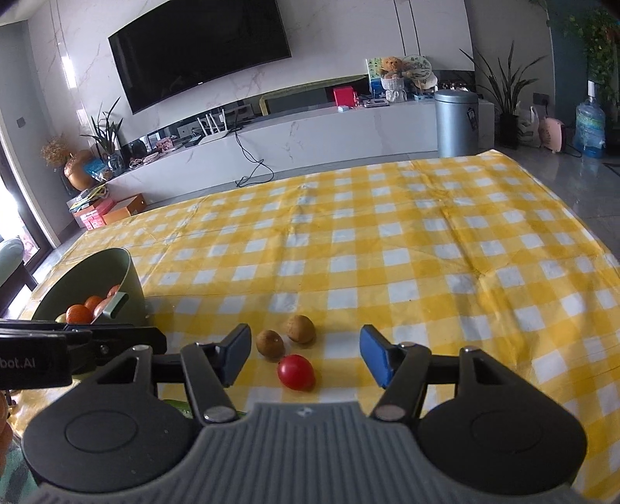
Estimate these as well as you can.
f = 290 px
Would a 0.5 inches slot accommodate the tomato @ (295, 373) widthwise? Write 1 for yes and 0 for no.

0

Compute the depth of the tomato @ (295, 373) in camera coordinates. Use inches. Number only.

8.5

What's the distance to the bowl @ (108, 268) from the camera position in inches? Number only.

13.9

